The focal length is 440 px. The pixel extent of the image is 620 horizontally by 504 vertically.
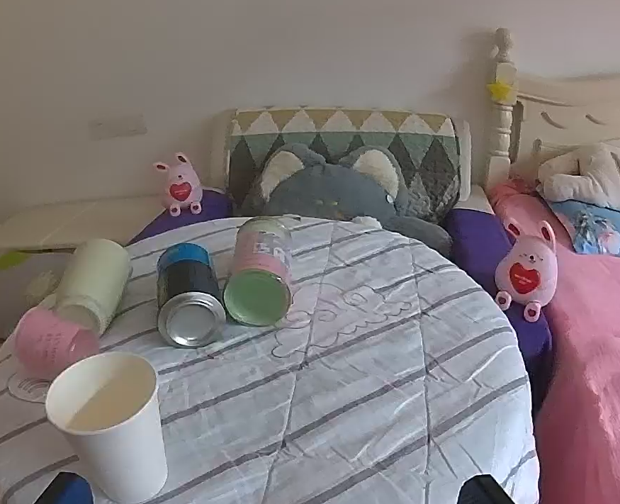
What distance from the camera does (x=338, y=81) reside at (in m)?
1.321

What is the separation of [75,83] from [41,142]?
32.9cm

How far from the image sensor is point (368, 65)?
50.44 inches

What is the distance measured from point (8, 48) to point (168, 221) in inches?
49.69

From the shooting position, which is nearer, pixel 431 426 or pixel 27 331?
pixel 431 426

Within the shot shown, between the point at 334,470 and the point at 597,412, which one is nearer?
the point at 334,470

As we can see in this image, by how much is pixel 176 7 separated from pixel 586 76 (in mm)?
1327

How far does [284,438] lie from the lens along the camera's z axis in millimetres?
298

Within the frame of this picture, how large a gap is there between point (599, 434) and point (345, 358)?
0.421 metres

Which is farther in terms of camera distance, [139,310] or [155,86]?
[155,86]

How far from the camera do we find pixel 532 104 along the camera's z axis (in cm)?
117.9

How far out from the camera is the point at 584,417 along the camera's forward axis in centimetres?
52.9

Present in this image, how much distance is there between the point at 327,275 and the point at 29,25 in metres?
1.720

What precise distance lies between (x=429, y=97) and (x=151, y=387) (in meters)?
1.285

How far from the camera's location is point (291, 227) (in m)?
0.650

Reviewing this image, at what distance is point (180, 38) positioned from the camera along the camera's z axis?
1.335m

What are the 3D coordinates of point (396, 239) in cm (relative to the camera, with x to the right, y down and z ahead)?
(12.0, -1.9, 60.7)

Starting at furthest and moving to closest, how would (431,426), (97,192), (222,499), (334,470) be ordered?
(97,192), (431,426), (334,470), (222,499)

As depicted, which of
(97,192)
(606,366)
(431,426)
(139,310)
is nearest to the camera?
(431,426)

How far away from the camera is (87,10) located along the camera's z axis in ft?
4.301

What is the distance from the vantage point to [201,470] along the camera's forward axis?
0.270 m

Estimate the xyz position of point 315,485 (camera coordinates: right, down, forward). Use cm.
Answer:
(0.6, 15.1, 25.6)

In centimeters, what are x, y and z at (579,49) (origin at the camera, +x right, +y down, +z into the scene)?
(84.8, -70.1, 109.6)
